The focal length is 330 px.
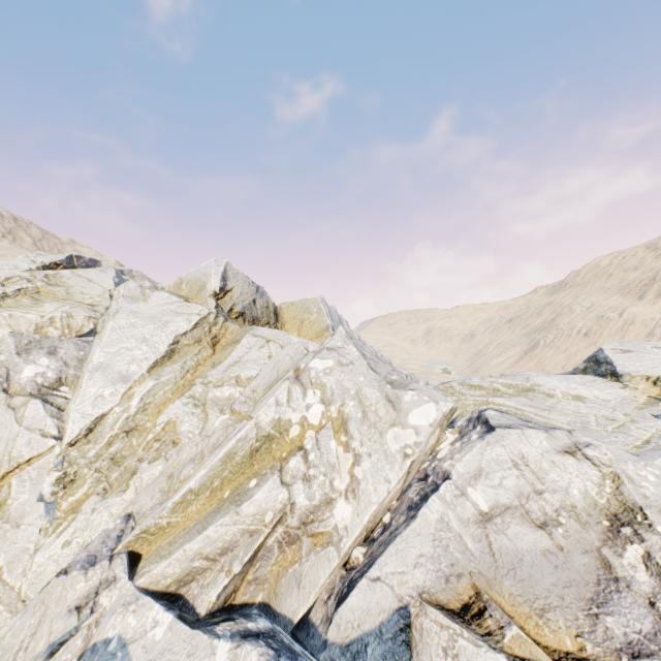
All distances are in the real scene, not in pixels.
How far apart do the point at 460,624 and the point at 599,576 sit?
92.2 inches

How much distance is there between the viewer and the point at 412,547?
596 centimetres

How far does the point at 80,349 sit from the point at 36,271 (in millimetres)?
9426

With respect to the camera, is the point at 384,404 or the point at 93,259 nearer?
the point at 384,404

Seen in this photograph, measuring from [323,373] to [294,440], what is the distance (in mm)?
2002

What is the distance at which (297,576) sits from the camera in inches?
254

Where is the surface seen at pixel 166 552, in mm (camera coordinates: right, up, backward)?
(-3430, -4642, -6926)

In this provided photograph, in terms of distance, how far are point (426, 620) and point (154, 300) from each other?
1583 centimetres

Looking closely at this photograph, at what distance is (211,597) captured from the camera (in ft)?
20.5

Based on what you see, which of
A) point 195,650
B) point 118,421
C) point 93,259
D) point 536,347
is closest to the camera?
point 195,650

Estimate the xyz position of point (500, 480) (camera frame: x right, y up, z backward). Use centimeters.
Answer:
(330, -292, -642)

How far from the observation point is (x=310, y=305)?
67.8ft

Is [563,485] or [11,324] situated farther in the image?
[11,324]

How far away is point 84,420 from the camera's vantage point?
11.9 meters

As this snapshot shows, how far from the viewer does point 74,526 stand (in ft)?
32.9

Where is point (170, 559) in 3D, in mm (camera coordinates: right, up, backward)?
(-3159, -4529, -6543)

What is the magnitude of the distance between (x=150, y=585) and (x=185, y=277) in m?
15.3

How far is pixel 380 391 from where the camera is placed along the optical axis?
8.56 meters

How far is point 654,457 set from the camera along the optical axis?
27.1 feet

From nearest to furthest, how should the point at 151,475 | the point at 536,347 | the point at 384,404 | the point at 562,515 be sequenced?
1. the point at 562,515
2. the point at 384,404
3. the point at 151,475
4. the point at 536,347

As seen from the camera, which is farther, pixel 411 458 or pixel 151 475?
pixel 151 475

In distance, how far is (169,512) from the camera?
25.5ft

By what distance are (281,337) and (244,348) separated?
1.70 meters
